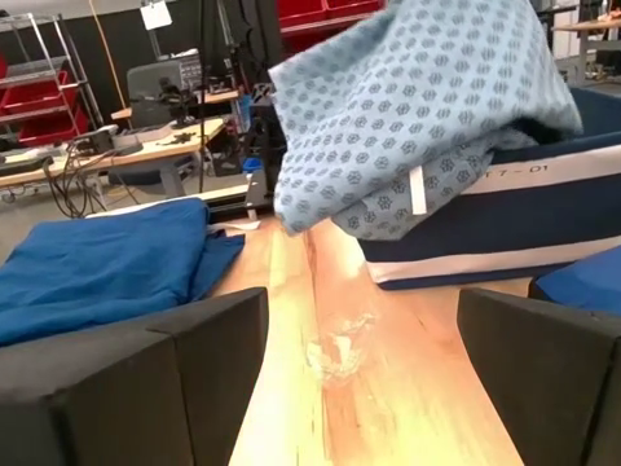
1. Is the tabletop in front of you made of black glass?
No, the tabletop is light-coloured wood.
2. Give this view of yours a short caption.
Robot gripper facing fabrics on a worktable
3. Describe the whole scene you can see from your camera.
Two dark gripper fingers reach over a wooden table holding folded blue fabric and a navy and white fabric bin with a patterned cloth draped over its edge. Behind the table is a cluttered workspace with desks, cables, a chair and shelves of red bins.
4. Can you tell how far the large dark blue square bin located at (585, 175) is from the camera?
316mm
